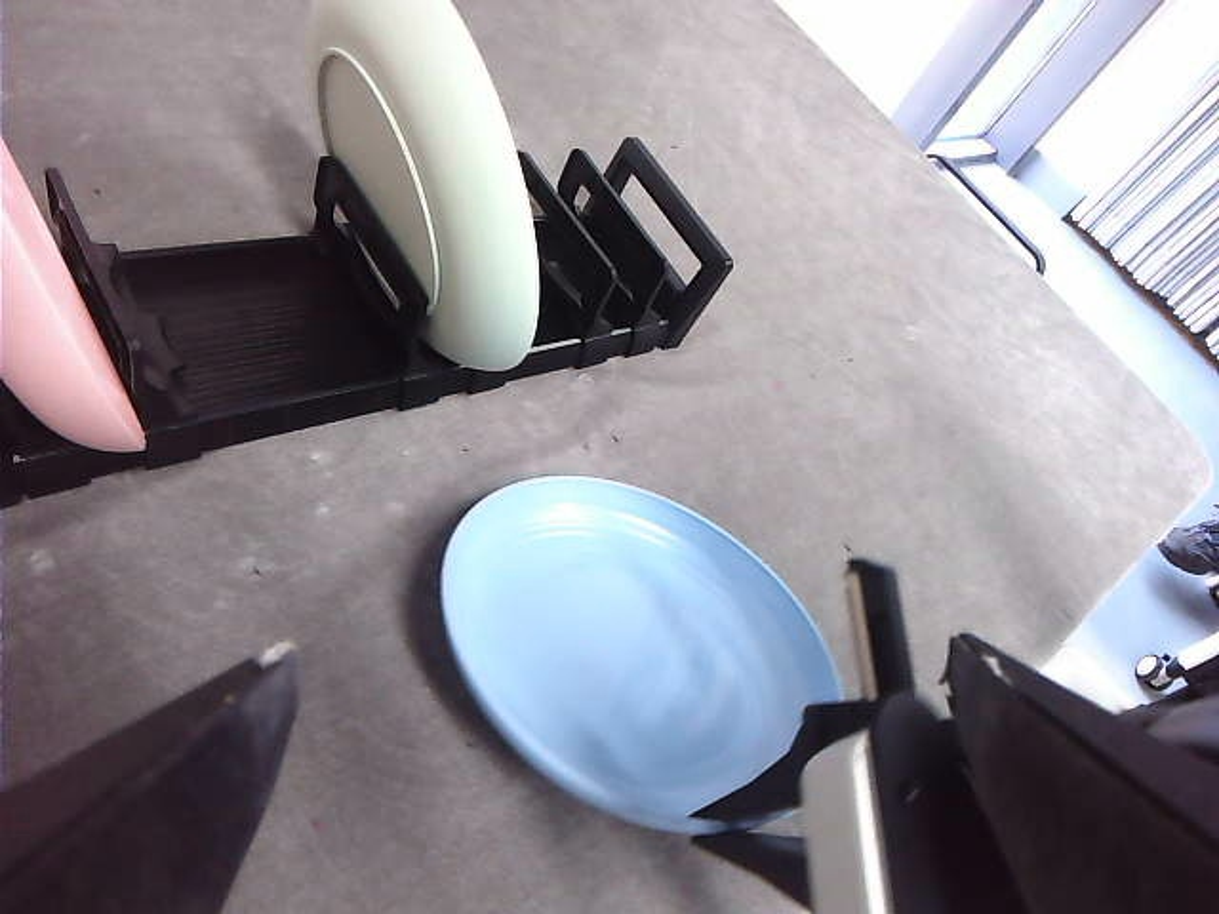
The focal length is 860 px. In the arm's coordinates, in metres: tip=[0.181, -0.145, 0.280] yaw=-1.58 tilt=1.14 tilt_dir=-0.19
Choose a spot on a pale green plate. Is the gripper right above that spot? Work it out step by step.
Pale green plate: at (448, 172)
Going straight down, the gripper lands: below the image
Offset right in the image ~ -0.042 m
Offset up in the image ~ 0.245 m
Image right, in the arm's axes = (cos(yaw), sin(yaw)) = (cos(-1.58), sin(-1.58)) = (-0.009, -1.000)
Image up, in the arm's axes = (-sin(yaw), cos(yaw)) = (1.000, -0.009)
Move = offset right * image right + offset up * image up = -0.042 * (-0.009, -1.000) + 0.245 * (1.000, -0.009) = (0.245, 0.040) m
Goal = tip + move = (0.181, -0.145) + (0.245, 0.040) = (0.426, -0.105) m
Distance to move = sqrt(0.245**2 + 0.040**2) = 0.248 m
Lined up (within 0.02 m)? 0.248 >= 0.02, so no
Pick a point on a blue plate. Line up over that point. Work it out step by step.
Blue plate: at (629, 638)
Going straight down, the gripper lands: below the image
Offset right in the image ~ 0.098 m
Offset up in the image ~ 0.164 m
Image right, in the arm's axes = (cos(yaw), sin(yaw)) = (cos(-1.58), sin(-1.58)) = (-0.009, -1.000)
Image up, in the arm's axes = (-sin(yaw), cos(yaw)) = (1.000, -0.009)
Move = offset right * image right + offset up * image up = 0.098 * (-0.009, -1.000) + 0.164 * (1.000, -0.009) = (0.163, -0.099) m
Goal = tip + move = (0.181, -0.145) + (0.163, -0.099) = (0.344, -0.244) m
Distance to move = sqrt(0.163**2 + (-0.099)**2) = 0.191 m
Already lined up (within 0.02 m)? 0.191 >= 0.02, so no
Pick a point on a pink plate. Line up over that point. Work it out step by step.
Pink plate: at (58, 324)
Going straight down, the gripper lands: below the image
Offset right in the image ~ -0.138 m
Offset up in the image ~ 0.142 m
Image right, in the arm's axes = (cos(yaw), sin(yaw)) = (cos(-1.58), sin(-1.58)) = (-0.009, -1.000)
Image up, in the arm's axes = (-sin(yaw), cos(yaw)) = (1.000, -0.009)
Move = offset right * image right + offset up * image up = -0.138 * (-0.009, -1.000) + 0.142 * (1.000, -0.009) = (0.143, 0.137) m
Goal = tip + move = (0.181, -0.145) + (0.143, 0.137) = (0.324, -0.008) m
Distance to move = sqrt(0.143**2 + 0.137**2) = 0.198 m
Already lined up (within 0.02 m)? 0.198 >= 0.02, so no
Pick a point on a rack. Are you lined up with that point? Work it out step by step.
Rack: at (250, 324)
Going straight down, the gripper lands: below the image
Offset right in the image ~ -0.118 m
Offset up in the image ~ 0.295 m
Image right, in the arm's axes = (cos(yaw), sin(yaw)) = (cos(-1.58), sin(-1.58)) = (-0.009, -1.000)
Image up, in the arm's axes = (-sin(yaw), cos(yaw)) = (1.000, -0.009)
Move = offset right * image right + offset up * image up = -0.118 * (-0.009, -1.000) + 0.295 * (1.000, -0.009) = (0.296, 0.115) m
Goal = tip + move = (0.181, -0.145) + (0.296, 0.115) = (0.477, -0.030) m
Distance to move = sqrt(0.296**2 + 0.115**2) = 0.318 m
Lined up (within 0.02 m)? 0.318 >= 0.02, so no
